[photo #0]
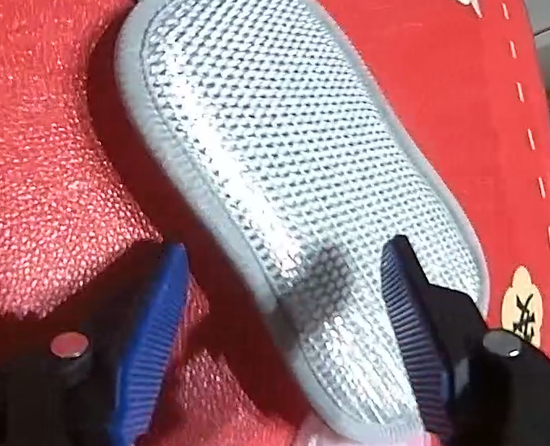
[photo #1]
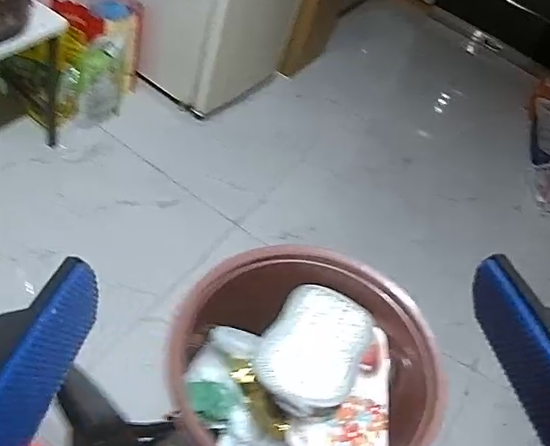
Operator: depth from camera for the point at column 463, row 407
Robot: Around 1.192 m.
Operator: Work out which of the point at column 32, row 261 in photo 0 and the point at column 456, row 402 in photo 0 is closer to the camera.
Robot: The point at column 456, row 402 in photo 0, by the look of it.
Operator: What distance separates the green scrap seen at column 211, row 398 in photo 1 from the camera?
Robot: I'd estimate 0.439 m.
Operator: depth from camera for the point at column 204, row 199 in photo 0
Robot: Depth: 0.114 m.
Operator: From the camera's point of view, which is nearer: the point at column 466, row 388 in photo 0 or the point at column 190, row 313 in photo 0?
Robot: That would be the point at column 466, row 388 in photo 0.
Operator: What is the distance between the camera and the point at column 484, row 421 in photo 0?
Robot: Depth: 0.070 m.
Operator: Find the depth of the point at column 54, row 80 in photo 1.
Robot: Maybe 1.253 m.
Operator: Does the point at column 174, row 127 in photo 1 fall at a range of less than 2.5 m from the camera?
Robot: yes
